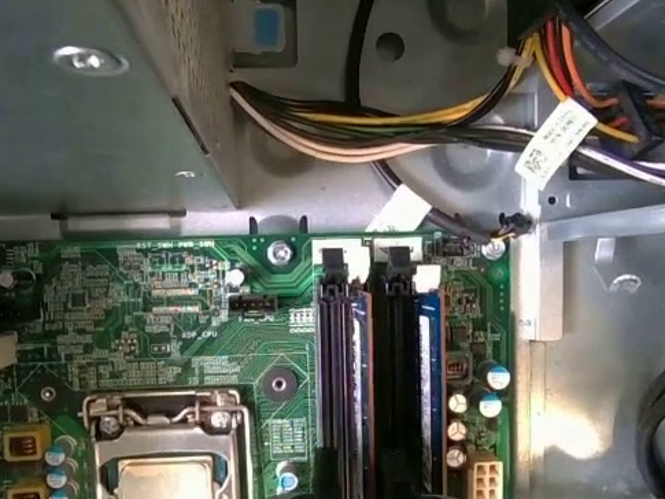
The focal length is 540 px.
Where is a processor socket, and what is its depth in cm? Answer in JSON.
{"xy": [170, 450], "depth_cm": 17.6}
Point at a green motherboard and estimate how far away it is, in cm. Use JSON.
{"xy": [33, 361], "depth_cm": 17.4}
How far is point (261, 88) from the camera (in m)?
0.183
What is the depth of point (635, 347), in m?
0.210
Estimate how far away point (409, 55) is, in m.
0.188
